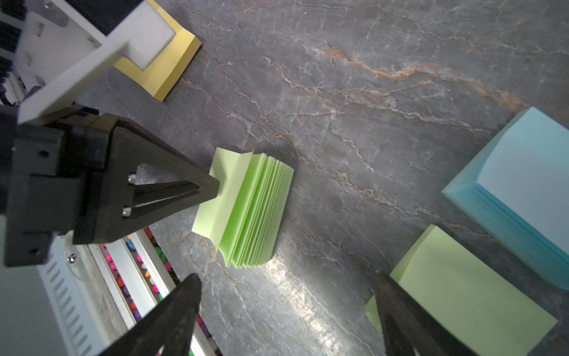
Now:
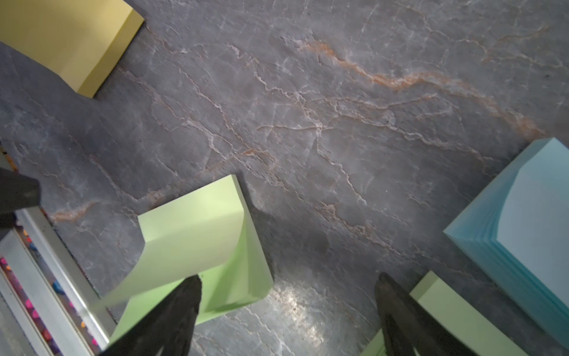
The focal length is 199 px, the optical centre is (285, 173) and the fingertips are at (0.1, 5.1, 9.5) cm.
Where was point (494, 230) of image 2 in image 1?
[476, 177]
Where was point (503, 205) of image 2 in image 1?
[486, 160]
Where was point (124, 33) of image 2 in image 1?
[189, 51]
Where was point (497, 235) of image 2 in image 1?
[477, 179]
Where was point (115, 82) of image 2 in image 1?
[179, 89]
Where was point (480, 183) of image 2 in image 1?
[473, 150]
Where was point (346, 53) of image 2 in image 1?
[354, 55]
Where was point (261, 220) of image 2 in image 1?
[287, 187]
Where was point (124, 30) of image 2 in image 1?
[188, 51]
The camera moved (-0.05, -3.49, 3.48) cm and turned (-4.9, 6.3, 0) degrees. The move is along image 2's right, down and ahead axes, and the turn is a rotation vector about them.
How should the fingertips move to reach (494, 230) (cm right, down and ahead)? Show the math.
Match in image 1: (476, 177)
Lens distortion: small
Corrected for the turn = (476, 177) rotated by (4.9, -6.3, 0) degrees = (438, 160)
Disparity in y = 160 − 230 = -70 px
Pixels from centre = 160 − 173 = -13 px
Depth = (focal length × move down − pixels from centre × move ahead) ÷ disparity = (199 × (-3.49) − (-13) × 3.48) ÷ (-70) = (-694.51 − (-45.24)) ÷ (-70) = -649.27 ÷ (-70) = 9.3 cm
Right of the camera ≈ 9.7 cm
Down from the camera ≈ 2.5 cm
Offset = (right, down, depth) − fingertips = (9.7, 2.5, 9.3) − (0.1, 5.1, 9.5) = (9.6, -2.6, -0.2) cm
Between the fingers? no
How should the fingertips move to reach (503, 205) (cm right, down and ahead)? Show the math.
Match in image 1: (486, 160)
Lens distortion: small
Corrected for the turn = (486, 160) rotated by (4.9, -6.3, 0) degrees = (448, 145)
Disparity in y = 145 − 205 = -60 px
Pixels from centre = 145 − 173 = -28 px
Depth = (focal length × move down − pixels from centre × move ahead) ÷ disparity = (199 × (-3.49) − (-28) × 3.48) ÷ (-60) = (-694.51 − (-97.44)) ÷ (-60) = -597.07 ÷ (-60) = 10.0 cm
Right of the camera = (x − centre x) × depth ÷ focal length = (503 − 285) × 10.0 ÷ 199 = 11.0 cm
Down from the camera = (y − centre y) × depth ÷ focal length = (205 − 173) × 10.0 ÷ 199 = 1.6 cm
Offset = (right, down, depth) − fingertips = (11.0, 1.6, 10.0) − (0.1, 5.1, 9.5) = (10.9, -3.5, 0.5) cm
Between the fingers? no
